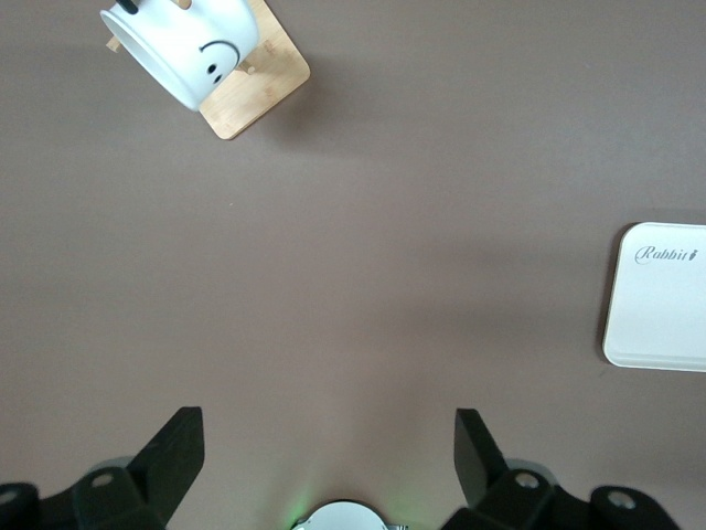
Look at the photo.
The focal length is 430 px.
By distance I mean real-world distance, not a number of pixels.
What's the straight distance from point (214,327) over to point (621,208)?
About 24.9 inches apart.
Give me the depth of point (612,371).
Depth: 26.0 inches.
Distance from camera to point (85,297) minus distance to point (661,34): what is it?
Estimated 3.9 inches.
camera to point (23,440) distance pls
I'd say 28.3 inches.
